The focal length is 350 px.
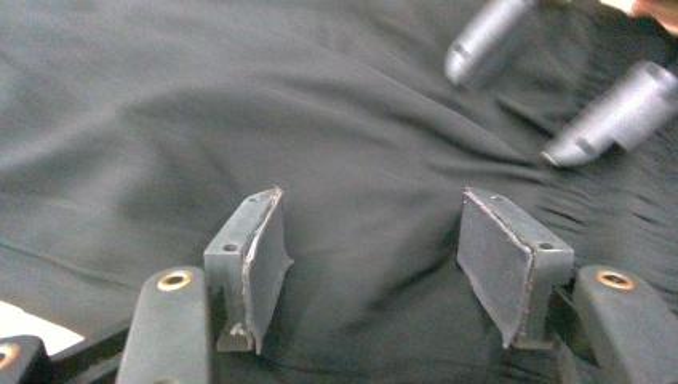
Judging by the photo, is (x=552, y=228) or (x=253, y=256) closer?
(x=253, y=256)

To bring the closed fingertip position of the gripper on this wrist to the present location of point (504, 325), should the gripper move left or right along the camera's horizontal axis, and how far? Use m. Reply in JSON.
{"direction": "right", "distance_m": 0.028}

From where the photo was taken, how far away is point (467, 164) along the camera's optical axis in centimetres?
14.4

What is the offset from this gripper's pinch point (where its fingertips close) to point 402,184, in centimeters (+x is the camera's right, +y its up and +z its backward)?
(1.6, 1.0, -2.6)

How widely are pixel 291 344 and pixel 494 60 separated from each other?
149 mm

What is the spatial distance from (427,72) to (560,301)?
5.02 inches

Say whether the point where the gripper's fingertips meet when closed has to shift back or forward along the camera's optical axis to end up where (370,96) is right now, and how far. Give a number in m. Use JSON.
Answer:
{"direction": "forward", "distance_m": 0.041}

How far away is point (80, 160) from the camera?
13.5 centimetres

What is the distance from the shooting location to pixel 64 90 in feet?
0.486

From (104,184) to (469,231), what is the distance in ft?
0.431

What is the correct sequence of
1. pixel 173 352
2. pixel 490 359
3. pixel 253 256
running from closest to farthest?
1. pixel 173 352
2. pixel 253 256
3. pixel 490 359

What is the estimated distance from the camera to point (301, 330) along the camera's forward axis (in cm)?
10.5

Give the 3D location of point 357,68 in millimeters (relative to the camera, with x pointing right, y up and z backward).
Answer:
(8, 58, -161)

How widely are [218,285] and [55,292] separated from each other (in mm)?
85

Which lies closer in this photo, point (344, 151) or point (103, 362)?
point (103, 362)

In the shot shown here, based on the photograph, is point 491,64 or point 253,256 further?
point 491,64

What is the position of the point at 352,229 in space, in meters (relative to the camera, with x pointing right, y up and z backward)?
(0.005, -0.014, -0.133)

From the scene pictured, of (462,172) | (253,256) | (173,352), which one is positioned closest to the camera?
(173,352)

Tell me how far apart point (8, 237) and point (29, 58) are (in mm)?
83

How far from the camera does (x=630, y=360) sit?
4.6 centimetres

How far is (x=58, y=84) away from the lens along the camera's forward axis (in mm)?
149

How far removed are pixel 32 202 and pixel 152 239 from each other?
0.055 meters

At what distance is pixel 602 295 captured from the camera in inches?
2.31

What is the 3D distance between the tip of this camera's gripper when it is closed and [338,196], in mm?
27

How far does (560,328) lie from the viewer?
67 millimetres

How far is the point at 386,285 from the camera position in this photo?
0.405 feet

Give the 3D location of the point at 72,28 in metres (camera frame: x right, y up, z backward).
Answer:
(-0.125, 0.077, -0.162)
